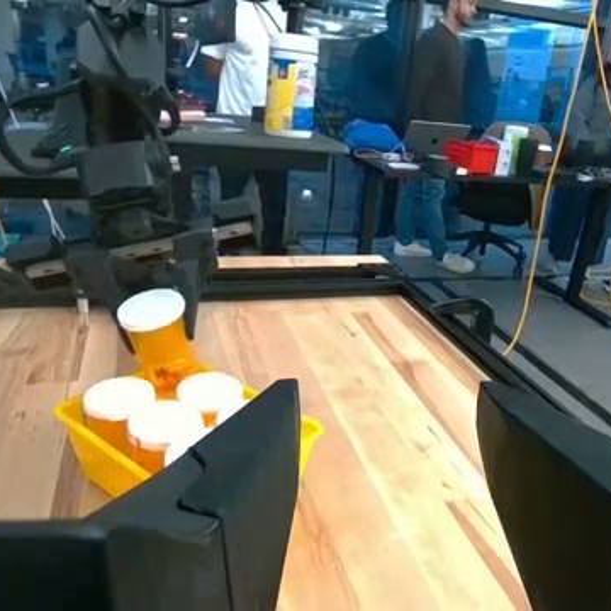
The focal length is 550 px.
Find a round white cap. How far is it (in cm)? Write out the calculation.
Position in the image: (162, 425)
Opposite edges: (130, 433), (198, 412)
Size in the image = sqrt((198 - 130)**2 + (433 - 412)**2) = 71 px
Actual size ~ 4.3 cm
Depth = focal length * actual size / size in the image = 550 * 4.3 / 71 = 33.3 cm
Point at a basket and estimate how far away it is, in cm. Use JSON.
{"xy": [114, 472], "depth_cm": 34.9}
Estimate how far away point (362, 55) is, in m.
3.284
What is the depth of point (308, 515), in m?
0.381
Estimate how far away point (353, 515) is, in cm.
38.5
